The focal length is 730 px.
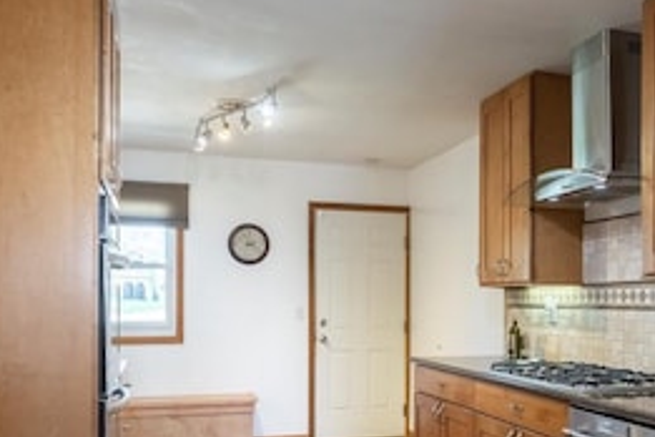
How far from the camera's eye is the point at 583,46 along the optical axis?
11.3 ft

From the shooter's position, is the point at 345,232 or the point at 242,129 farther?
the point at 345,232

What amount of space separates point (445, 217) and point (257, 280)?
1.68 metres

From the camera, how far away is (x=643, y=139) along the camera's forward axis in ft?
9.52

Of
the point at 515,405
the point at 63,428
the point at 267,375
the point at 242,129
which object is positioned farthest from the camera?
the point at 267,375

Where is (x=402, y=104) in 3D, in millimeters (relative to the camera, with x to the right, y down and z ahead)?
(483, -685, 4592)

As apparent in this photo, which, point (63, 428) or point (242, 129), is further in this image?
point (242, 129)

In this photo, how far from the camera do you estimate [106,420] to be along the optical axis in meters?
2.82

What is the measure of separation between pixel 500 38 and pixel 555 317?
1.65m

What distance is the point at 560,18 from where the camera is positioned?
3.18 meters

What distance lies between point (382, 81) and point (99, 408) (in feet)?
7.68

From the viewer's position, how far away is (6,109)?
266cm

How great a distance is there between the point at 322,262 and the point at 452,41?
125 inches

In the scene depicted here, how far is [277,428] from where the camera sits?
6.14m

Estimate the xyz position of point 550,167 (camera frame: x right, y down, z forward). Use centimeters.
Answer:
(121, -27, 387)

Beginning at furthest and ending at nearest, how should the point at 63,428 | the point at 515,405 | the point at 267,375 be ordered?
the point at 267,375, the point at 515,405, the point at 63,428

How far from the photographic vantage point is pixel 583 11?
3.09 metres

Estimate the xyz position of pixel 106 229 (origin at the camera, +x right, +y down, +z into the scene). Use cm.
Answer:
(-81, 6, 291)

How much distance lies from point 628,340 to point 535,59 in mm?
1488

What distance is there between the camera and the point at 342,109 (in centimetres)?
475

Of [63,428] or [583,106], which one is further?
[583,106]

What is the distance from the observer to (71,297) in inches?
104

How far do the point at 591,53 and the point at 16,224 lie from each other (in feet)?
8.24
